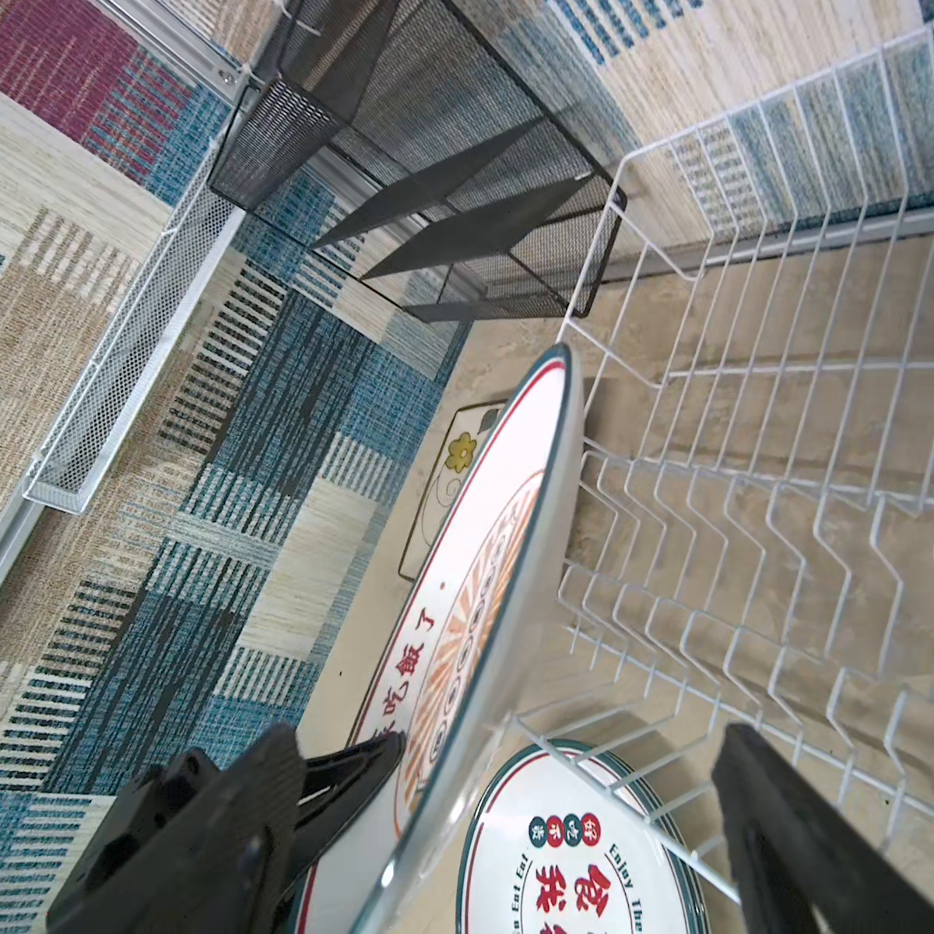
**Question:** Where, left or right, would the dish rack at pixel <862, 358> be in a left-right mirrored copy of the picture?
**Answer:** left

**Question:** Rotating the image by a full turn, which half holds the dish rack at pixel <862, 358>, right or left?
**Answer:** right

